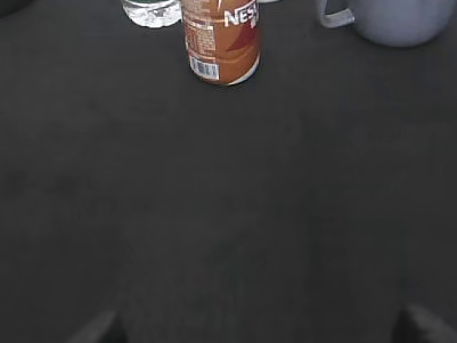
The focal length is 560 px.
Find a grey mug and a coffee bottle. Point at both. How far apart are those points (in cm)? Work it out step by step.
Grey mug: pixel (393, 8), depth ≈ 37.5 cm
Coffee bottle: pixel (221, 31), depth ≈ 33.8 cm
Offset across the image ≈ 11.5 cm
Depth offset = 37.5 − 33.8 = 3.7 cm
Total distance = √(offset across the image² + depth offset²) = √(11.5² + 3.7²) = 12.1 cm
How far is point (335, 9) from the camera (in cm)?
41.8
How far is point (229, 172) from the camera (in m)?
0.329
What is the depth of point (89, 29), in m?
0.426
